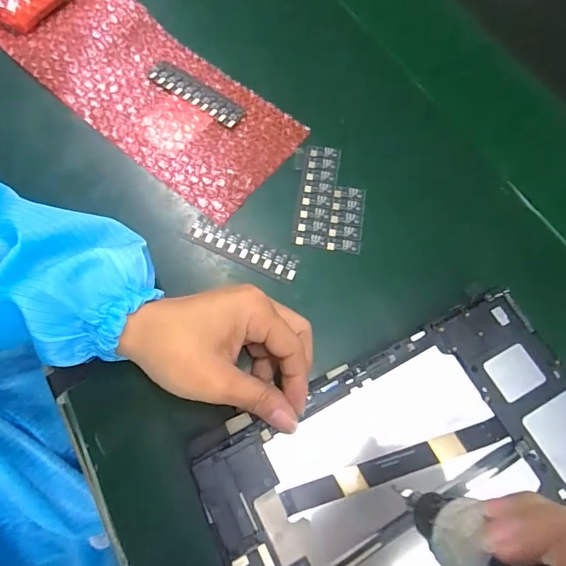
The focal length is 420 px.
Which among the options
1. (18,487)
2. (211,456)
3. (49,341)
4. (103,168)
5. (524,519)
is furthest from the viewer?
(103,168)

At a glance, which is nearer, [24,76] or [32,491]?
[32,491]

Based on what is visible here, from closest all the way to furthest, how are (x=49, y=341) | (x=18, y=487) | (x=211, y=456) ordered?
(x=49, y=341) < (x=211, y=456) < (x=18, y=487)

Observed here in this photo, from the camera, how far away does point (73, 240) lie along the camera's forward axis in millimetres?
257

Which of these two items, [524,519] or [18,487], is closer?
[524,519]

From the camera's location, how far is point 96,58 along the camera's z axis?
1.199 feet

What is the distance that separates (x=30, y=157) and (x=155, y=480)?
0.928ft

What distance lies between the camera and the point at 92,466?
0.27 meters

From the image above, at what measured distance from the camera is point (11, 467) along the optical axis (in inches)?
11.29

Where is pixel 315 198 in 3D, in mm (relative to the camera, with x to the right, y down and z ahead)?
(26, -69, 341)

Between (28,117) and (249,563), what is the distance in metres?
0.38

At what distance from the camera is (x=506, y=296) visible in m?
0.30

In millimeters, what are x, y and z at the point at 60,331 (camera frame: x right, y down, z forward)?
(-121, 26, 221)

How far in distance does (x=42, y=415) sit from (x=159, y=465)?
10.3 centimetres

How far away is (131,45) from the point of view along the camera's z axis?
1.217ft

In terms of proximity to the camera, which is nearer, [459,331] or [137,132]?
[459,331]

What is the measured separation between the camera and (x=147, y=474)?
1.010 feet

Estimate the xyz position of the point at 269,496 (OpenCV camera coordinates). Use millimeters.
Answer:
(-9, 125, 251)

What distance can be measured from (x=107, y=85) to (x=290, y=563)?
0.39 m

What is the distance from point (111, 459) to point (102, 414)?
4.6 centimetres

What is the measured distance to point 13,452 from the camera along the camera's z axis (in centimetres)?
28.9

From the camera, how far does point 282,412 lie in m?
0.25

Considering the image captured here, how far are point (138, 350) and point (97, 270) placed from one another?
0.05 metres
